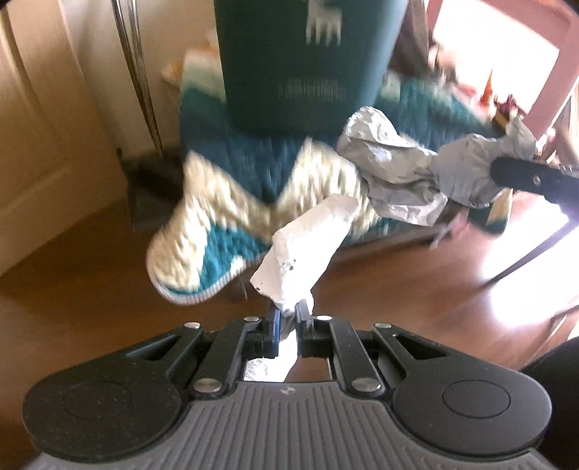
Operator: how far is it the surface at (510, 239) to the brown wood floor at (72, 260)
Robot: 150.0cm.
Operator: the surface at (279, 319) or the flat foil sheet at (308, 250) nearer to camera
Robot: The surface at (279, 319).
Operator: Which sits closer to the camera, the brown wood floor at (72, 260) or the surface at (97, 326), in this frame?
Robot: The surface at (97, 326).
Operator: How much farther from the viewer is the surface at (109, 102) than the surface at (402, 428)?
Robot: 51.1cm.
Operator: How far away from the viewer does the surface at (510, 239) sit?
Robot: 76.1cm.
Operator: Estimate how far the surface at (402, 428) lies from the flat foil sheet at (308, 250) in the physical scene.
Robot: 11.2cm.
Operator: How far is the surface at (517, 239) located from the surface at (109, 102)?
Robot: 144.3cm.
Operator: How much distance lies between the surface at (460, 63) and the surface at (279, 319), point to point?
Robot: 114.6cm.
